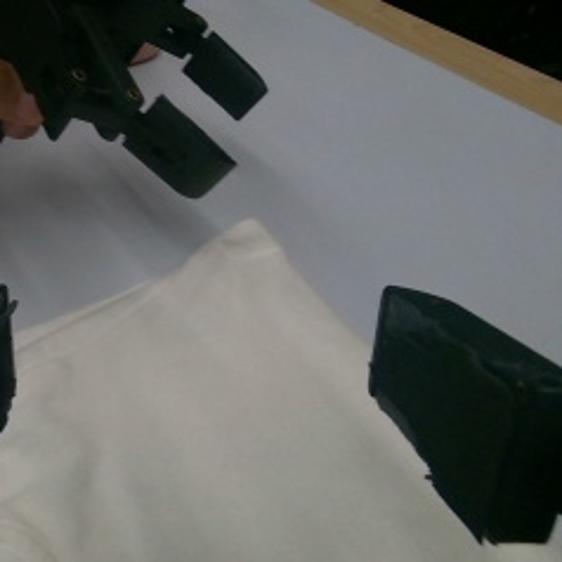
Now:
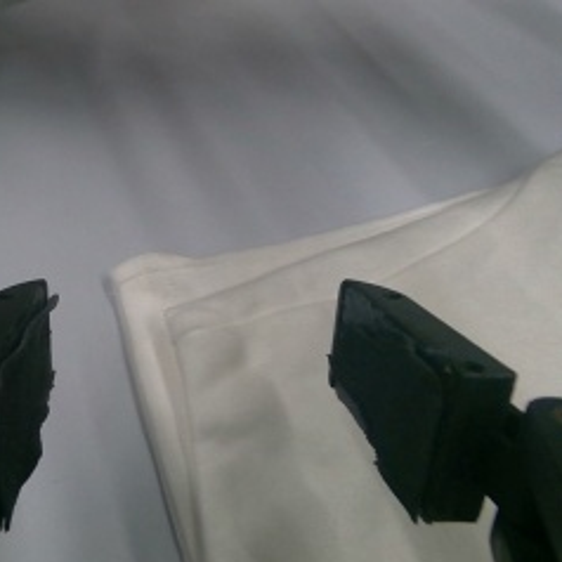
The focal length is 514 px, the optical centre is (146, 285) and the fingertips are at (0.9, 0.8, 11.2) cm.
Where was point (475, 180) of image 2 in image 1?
[171, 262]
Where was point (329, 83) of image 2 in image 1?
[100, 207]
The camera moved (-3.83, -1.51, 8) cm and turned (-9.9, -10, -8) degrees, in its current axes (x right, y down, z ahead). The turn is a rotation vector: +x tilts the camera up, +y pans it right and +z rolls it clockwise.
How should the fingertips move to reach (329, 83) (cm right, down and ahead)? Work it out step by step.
Same point in image 1: (100, 207)
Lens distortion: small
With the camera's turn undone = (100, 207) rotated by (9.9, 10, 8) degrees = (208, 113)
Parallax in x = 208 − 329 = -121 px
Pixels from centre = 208 − 146 = 62 px
Depth = (focal length × move right − pixels from centre × move ahead) / parallax = (514 × (-3.83) − 62 × 8) / (-121) = (-1968.62 − 496) / (-121) = -2464.62 / (-121) = 20.4 cm
Right of the camera = (x − centre x) × depth / focal length = (329 − 146) × 20.4 / 514 = 7.3 cm
Down from the camera = (y − centre y) × depth / focal length = (83 − 285) × 20.4 / 514 = -8.0 cm
From the fingertips = (right, down, depth) − fingertips = (7.3, -8.0, 20.4) − (0.9, 0.8, 11.2) = (6.4, -8.8, 9.2) cm
Would closing now pinch that exact spot? no
